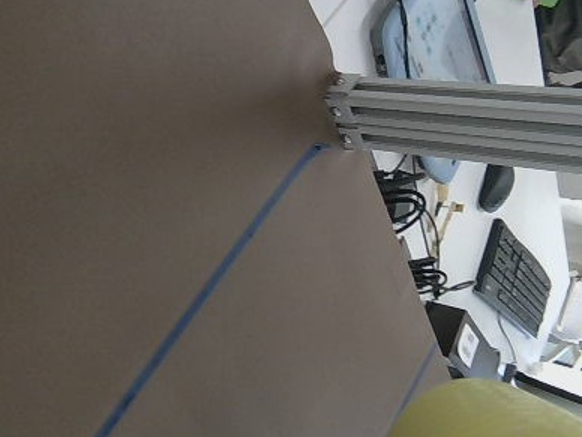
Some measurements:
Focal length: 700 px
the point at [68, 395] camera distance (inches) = 17.5
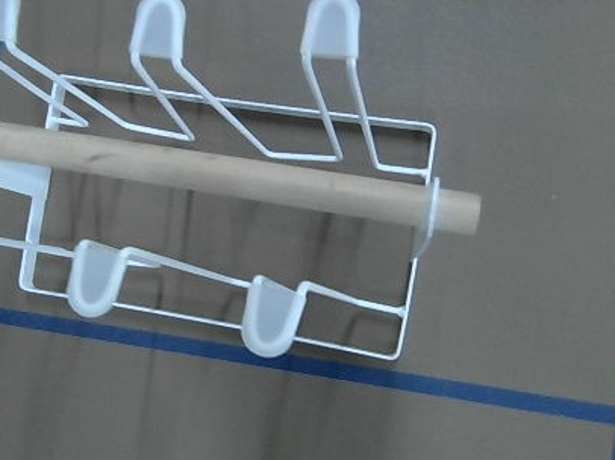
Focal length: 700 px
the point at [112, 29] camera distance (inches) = 16.9
